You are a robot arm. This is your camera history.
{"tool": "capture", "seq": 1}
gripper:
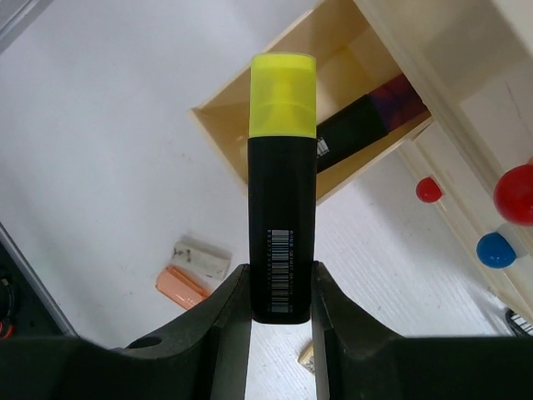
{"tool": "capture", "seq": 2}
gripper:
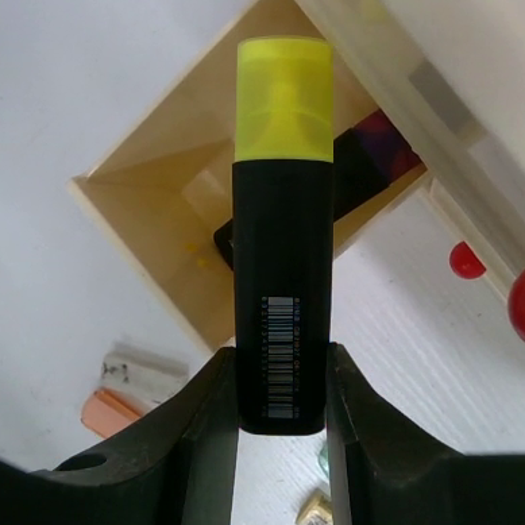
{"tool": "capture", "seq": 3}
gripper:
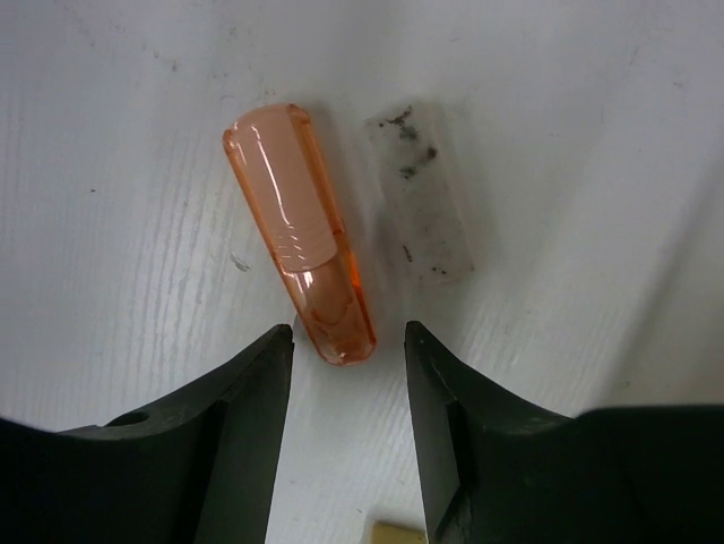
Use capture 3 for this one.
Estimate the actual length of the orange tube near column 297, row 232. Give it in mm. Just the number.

83

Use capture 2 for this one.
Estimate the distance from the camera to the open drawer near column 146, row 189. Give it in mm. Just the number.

203

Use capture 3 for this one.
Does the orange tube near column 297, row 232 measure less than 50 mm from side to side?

Yes.

